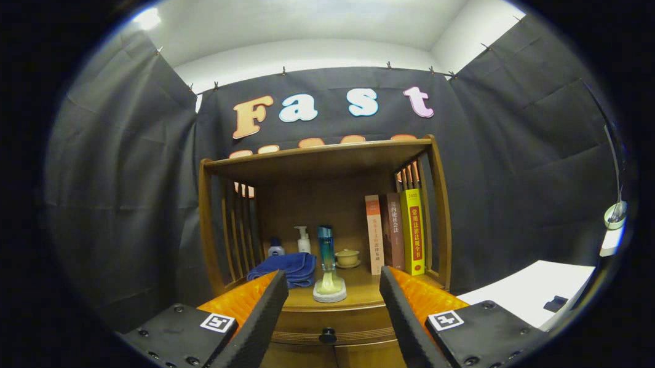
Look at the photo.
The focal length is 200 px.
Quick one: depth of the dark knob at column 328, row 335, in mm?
About 312mm.
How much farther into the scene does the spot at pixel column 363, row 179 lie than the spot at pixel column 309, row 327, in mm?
Just about 456mm.
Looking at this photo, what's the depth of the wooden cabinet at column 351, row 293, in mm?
About 433mm.
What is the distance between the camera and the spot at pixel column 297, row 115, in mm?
Roughly 1323mm from the viewpoint.
